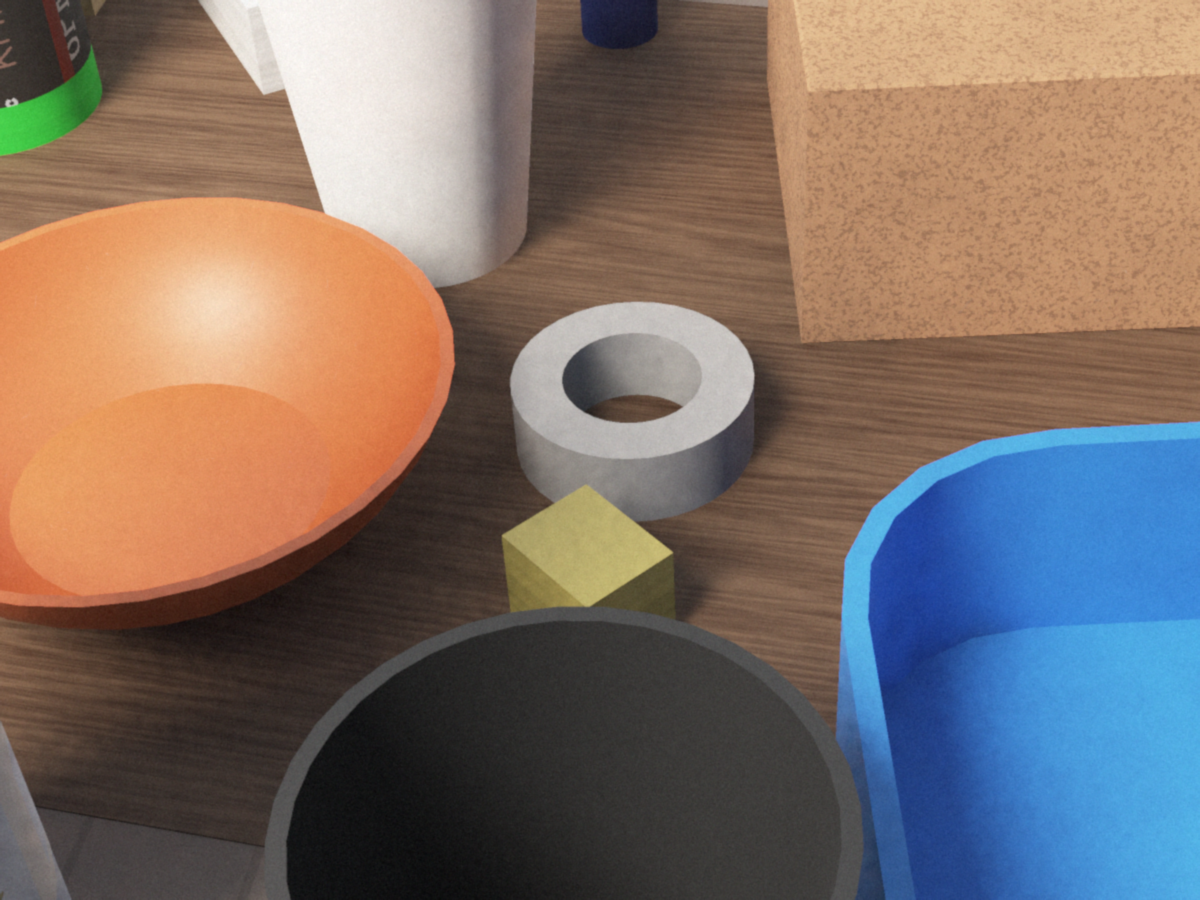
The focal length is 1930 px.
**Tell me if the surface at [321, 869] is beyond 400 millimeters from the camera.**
no

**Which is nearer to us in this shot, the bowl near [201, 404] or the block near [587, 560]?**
the block

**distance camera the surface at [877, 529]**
349 millimeters

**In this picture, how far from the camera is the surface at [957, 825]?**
362 millimeters

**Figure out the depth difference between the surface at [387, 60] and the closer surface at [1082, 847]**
88 millimeters

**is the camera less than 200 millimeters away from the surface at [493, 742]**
no

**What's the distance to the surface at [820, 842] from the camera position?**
279 millimeters

